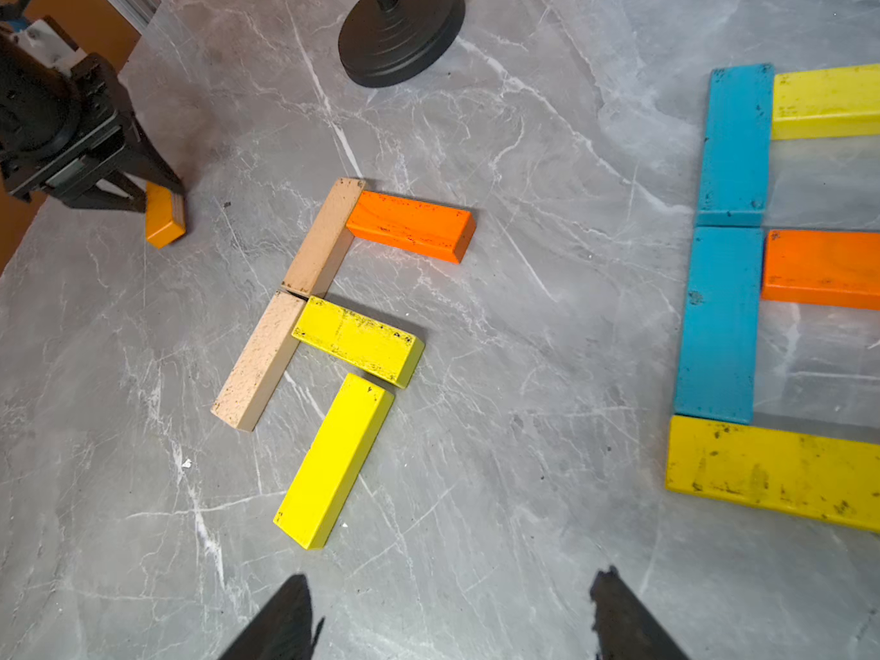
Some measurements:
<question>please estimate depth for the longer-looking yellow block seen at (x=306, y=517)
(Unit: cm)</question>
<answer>24 cm</answer>
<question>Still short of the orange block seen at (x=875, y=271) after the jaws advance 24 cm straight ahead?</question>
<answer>no</answer>
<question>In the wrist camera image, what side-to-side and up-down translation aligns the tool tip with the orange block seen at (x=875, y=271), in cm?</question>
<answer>18 cm to the right / 3 cm up</answer>
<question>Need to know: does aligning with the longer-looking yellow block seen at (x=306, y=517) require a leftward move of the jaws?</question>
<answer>yes</answer>
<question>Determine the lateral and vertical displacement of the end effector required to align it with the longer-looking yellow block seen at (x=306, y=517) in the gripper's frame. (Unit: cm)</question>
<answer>8 cm to the left / 10 cm down</answer>
